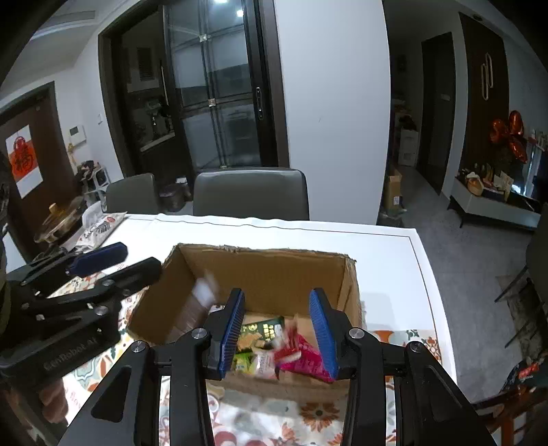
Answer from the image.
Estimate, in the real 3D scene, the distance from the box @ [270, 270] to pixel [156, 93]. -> Estimated: 323.0 cm.
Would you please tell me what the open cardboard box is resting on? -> The open cardboard box is on the table.
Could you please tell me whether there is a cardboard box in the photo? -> Yes, there is an open cardboard box.
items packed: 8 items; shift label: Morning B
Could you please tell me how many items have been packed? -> 8 items
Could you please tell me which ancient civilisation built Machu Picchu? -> Machu Picchu was built by the Inca civilisation.
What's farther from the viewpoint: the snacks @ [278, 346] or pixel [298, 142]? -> Farther: pixel [298, 142]
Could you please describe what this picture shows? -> A black gripper reaches over an open cardboard box holding a few colourful packets on a table, with chairs, a glass-panelled door and a hallway in the background.
